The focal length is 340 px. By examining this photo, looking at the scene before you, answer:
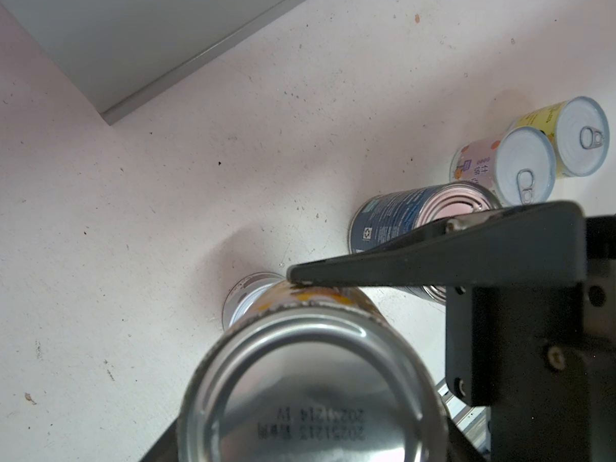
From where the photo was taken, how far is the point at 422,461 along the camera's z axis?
77 millimetres

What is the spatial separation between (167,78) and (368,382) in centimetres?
27.0

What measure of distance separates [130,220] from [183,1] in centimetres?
15.7

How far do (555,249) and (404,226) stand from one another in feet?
0.501

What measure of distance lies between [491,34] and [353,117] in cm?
19.4

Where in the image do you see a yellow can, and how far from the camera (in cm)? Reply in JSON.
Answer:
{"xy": [310, 420], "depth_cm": 7.9}

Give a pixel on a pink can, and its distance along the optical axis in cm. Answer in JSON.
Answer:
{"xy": [479, 166], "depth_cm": 33.3}

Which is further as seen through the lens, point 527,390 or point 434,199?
point 434,199

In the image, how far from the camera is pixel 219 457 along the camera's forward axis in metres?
0.077

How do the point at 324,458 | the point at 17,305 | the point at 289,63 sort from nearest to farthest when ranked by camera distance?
the point at 324,458 → the point at 17,305 → the point at 289,63

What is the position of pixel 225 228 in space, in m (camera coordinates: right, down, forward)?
(-0.072, -0.002, 0.302)

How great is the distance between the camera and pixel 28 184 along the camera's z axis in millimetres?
259

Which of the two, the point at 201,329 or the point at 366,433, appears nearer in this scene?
the point at 366,433

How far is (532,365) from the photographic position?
10.7 centimetres

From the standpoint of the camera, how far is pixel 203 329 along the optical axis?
297 mm

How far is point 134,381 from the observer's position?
0.924 feet

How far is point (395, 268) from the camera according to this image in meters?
0.096

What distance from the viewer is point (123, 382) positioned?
27.9cm

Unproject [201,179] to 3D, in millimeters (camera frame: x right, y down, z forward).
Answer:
(-91, -41, 296)
